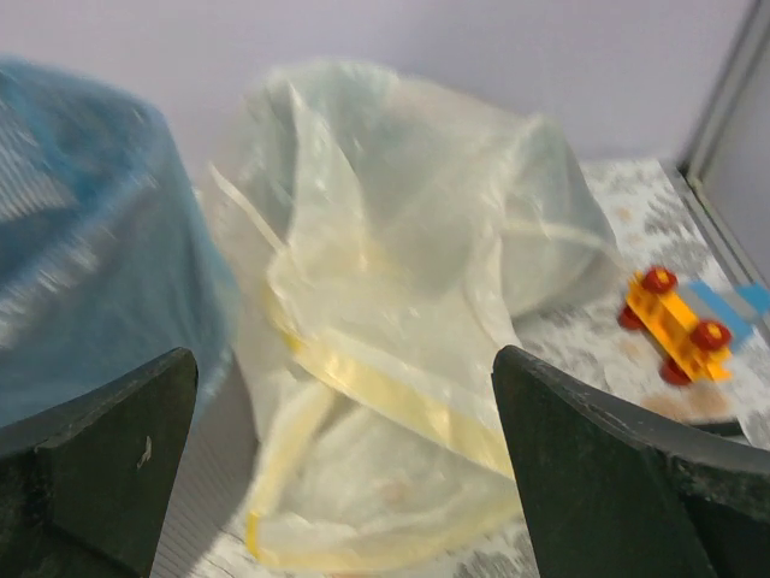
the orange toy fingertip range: 402 mm
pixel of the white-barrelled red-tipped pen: no white-barrelled red-tipped pen in view
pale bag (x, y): [409, 277]
